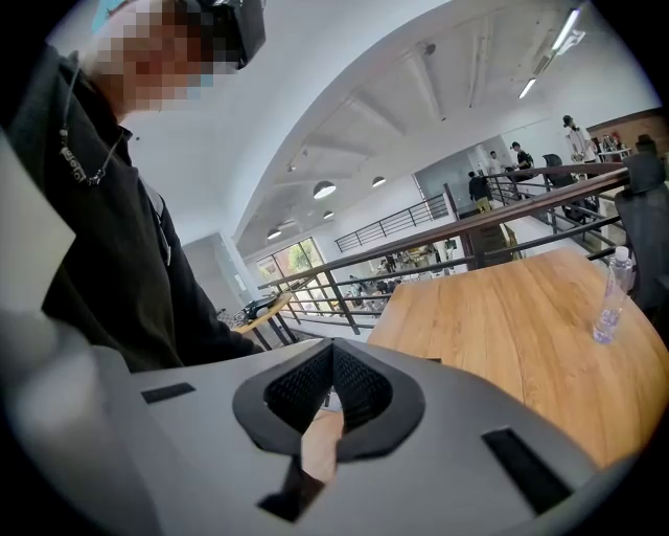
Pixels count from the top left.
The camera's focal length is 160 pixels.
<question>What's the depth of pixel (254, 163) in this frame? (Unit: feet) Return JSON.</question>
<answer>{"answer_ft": 4.9}</answer>
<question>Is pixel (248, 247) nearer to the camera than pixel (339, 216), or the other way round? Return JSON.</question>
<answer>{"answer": "pixel (248, 247)"}</answer>
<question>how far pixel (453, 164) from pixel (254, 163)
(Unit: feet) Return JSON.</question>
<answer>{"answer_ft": 21.0}</answer>
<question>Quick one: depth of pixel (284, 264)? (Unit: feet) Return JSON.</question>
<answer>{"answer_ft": 22.7}</answer>
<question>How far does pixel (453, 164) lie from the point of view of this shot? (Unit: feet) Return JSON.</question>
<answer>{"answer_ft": 14.5}</answer>
